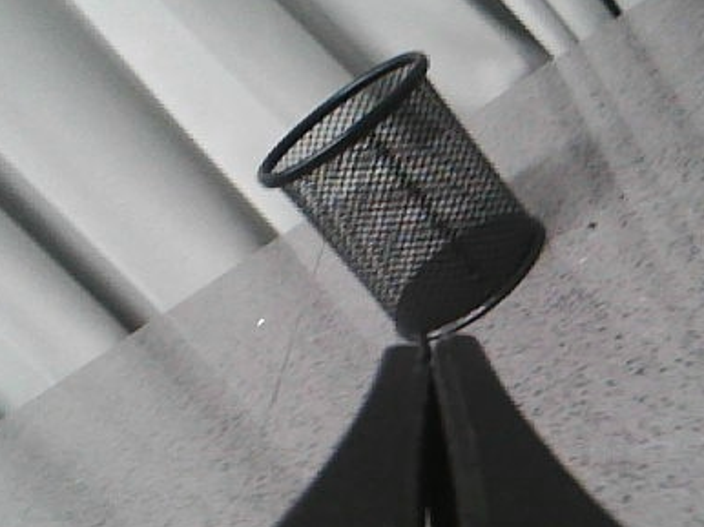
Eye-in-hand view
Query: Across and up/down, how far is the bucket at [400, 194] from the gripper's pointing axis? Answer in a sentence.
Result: It's 0.011 m left and 0.063 m down.
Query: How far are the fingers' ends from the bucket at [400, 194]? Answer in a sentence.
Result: It measures 0.238 m.
